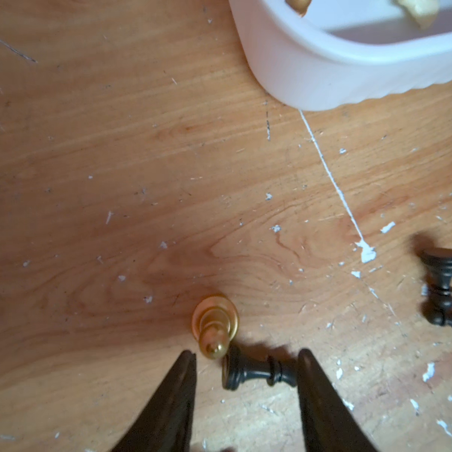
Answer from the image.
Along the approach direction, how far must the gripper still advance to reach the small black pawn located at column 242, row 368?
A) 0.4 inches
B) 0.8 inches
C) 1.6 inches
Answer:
B) 0.8 inches
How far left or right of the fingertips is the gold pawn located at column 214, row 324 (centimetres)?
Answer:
1.5 centimetres to the left
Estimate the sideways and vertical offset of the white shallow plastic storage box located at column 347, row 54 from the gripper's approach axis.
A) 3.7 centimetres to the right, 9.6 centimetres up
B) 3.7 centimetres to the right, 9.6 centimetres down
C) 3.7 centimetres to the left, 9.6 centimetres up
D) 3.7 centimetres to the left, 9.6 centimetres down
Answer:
A) 3.7 centimetres to the right, 9.6 centimetres up
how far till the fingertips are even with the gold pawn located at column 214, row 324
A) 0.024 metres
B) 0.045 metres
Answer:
A) 0.024 metres
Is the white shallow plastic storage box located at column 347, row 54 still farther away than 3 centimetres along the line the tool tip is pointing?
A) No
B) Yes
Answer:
B) Yes
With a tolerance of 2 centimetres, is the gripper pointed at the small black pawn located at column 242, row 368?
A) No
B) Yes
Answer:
A) No
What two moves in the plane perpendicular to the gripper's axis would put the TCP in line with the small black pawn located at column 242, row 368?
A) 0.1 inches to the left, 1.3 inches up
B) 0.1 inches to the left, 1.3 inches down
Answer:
B) 0.1 inches to the left, 1.3 inches down
